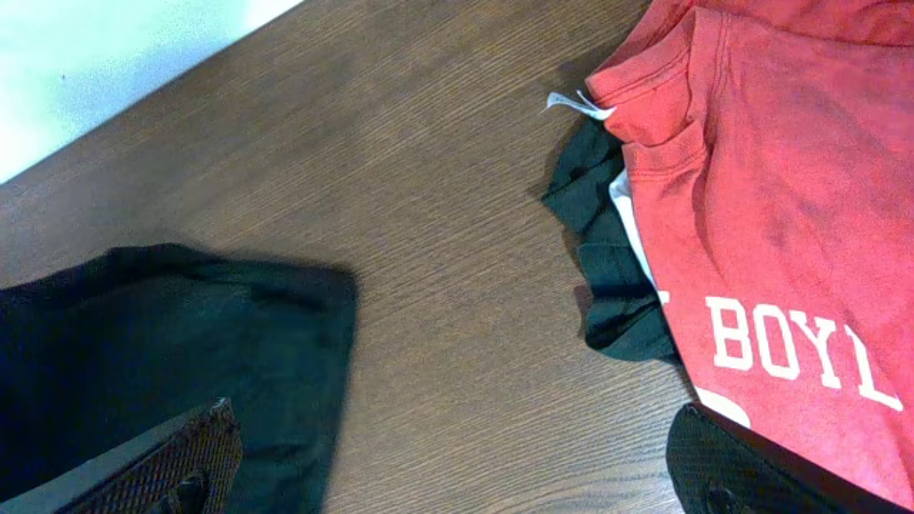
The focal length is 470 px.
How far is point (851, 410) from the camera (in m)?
0.250
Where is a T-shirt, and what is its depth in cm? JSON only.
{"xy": [760, 120], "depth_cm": 26.9}
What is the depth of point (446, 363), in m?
0.319
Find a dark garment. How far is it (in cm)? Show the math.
Position in the image: (626, 333)
Opposite edges: (572, 137), (631, 360)
Size in the image = sqrt((631 - 572)^2 + (360 - 137)^2) = 231 px
True size ≈ 14.8 cm
Depth = focal length * true size / size in the image = 470 * 14.8 / 231 = 30.1 cm
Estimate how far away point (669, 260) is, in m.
0.275
